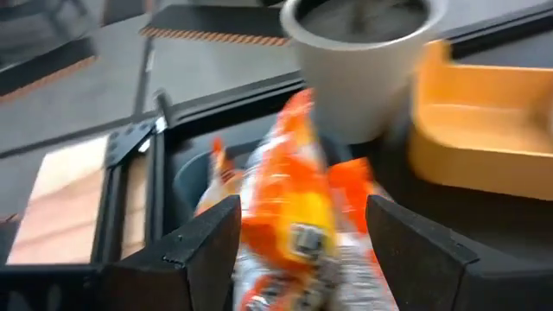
* **pre-approach end effector alignment for the orange bin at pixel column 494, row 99 (cm):** right 23.3 and up 1.1
* **remaining end effector advance to the orange bin (cm):** 22.1
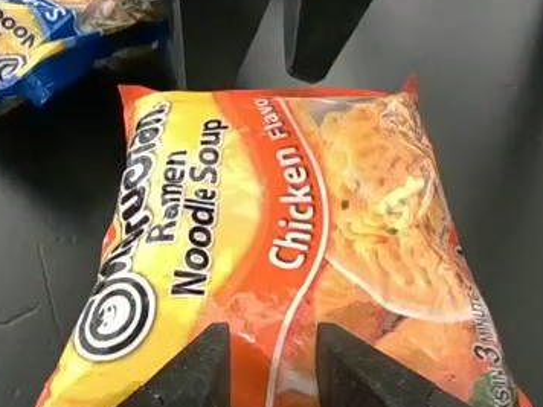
* **pre-approach end effector alignment for the blue-and-yellow packet (cm):** left 11.1 and up 7.0
* **remaining end effector advance to the blue-and-yellow packet (cm):** 13.9
